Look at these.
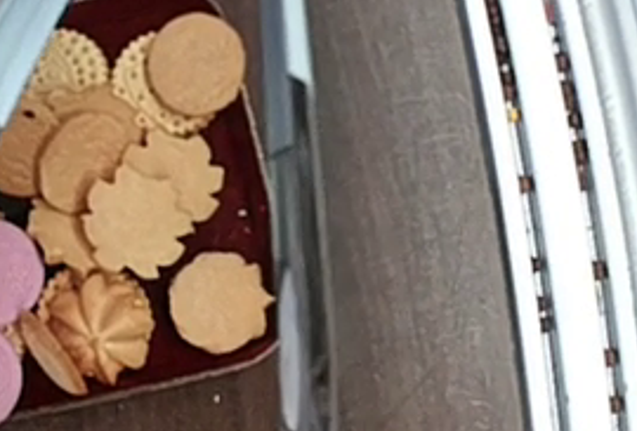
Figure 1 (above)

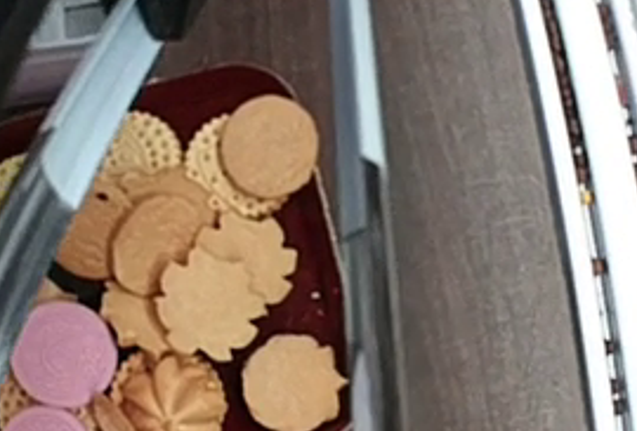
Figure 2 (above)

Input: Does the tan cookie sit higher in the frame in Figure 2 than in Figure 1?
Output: No.
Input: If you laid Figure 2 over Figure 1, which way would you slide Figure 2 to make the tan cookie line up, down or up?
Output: Up.
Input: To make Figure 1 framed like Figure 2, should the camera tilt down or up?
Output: Up.
